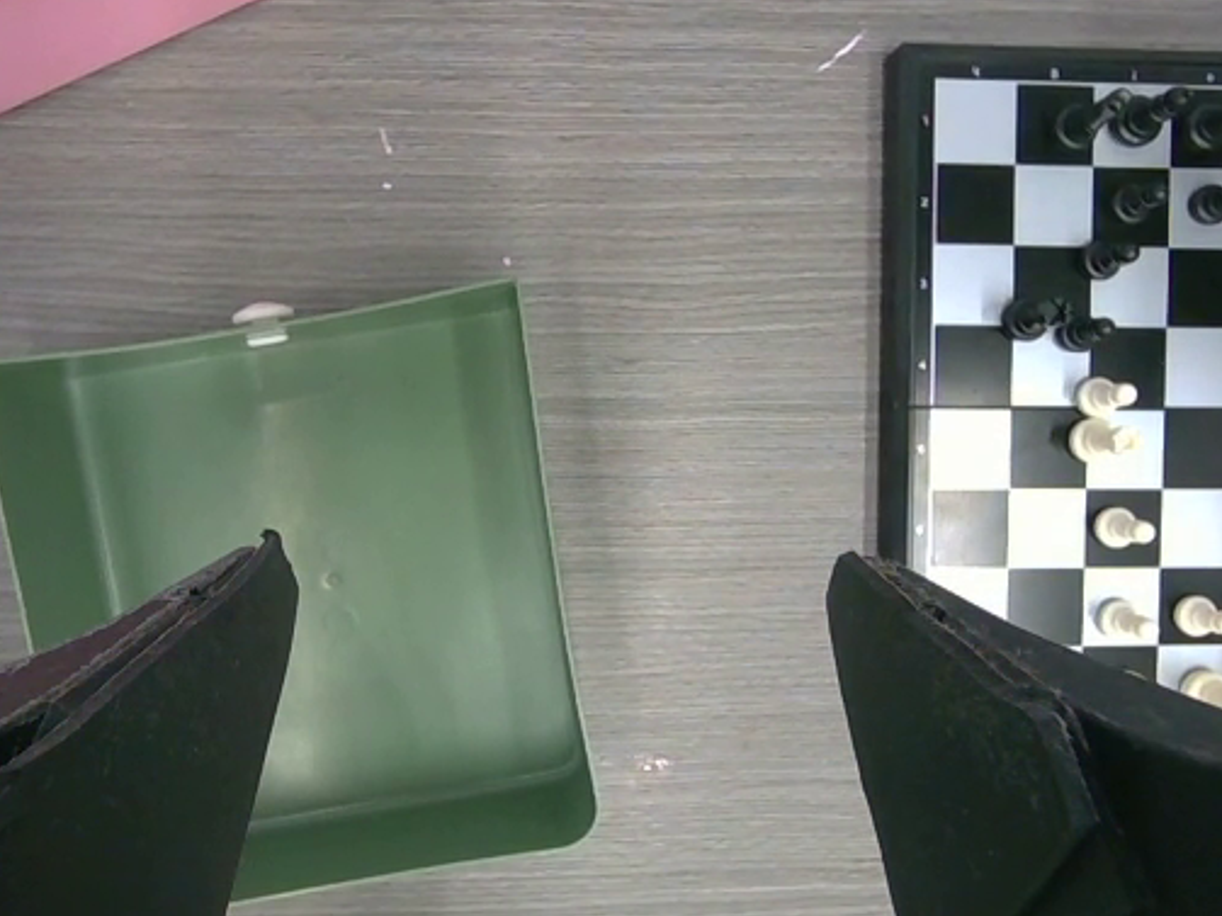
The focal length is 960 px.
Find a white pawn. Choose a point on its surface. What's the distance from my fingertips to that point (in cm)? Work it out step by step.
Where the fingertips would meet: at (566, 571), depth ≈ 14.9 cm
White pawn: at (1096, 394), depth ≈ 36.8 cm
Ahead = object depth - fingertip depth = 36.8 - 14.9 = 21.9 cm
Right of the fingertips ≈ 20.1 cm
Down from the fingertips ≈ -4.1 cm
Distance = sqrt(ahead^2 + right^2 + down^2) = sqrt(21.9^2 + 20.1^2 + (-4.1)^2) = 30.0 cm
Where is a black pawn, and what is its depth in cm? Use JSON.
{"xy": [1213, 205], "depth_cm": 36.8}
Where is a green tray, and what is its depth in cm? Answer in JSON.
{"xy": [372, 436], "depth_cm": 37.9}
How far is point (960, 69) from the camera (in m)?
0.369
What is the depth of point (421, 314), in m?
0.358
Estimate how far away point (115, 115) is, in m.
0.371
